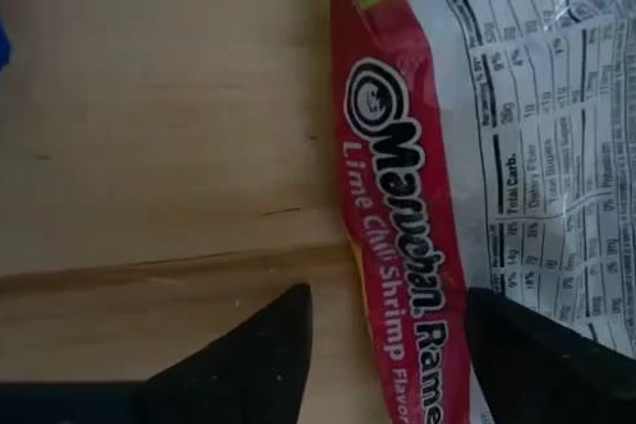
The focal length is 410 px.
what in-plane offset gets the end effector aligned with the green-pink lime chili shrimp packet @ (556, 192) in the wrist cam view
3.9 centimeters right; 3.1 centimeters up.

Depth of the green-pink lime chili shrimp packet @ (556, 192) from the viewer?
10.0 centimeters.

